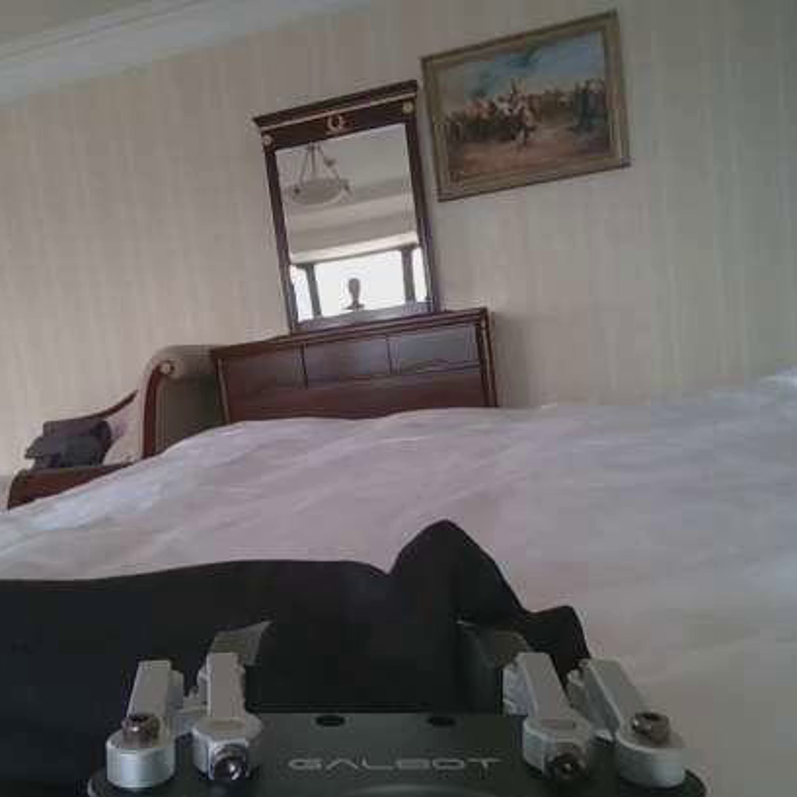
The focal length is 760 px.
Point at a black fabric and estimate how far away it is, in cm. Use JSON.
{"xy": [73, 443], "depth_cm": 342.1}
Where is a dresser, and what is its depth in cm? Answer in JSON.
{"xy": [419, 361], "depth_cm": 303.5}
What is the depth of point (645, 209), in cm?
317.3
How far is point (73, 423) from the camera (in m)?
3.699
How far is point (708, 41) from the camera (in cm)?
301.2
